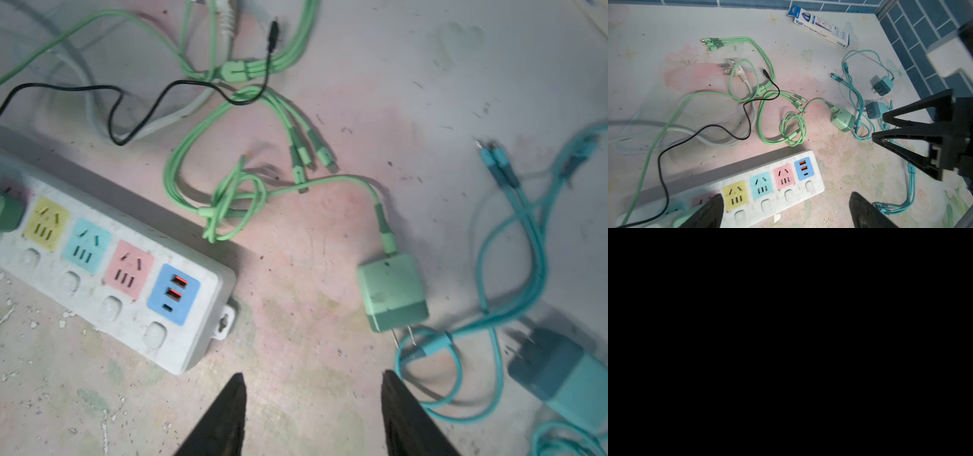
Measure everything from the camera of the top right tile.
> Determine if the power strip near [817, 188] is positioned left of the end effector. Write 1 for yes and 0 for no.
0
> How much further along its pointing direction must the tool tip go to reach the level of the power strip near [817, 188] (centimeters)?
10 centimeters
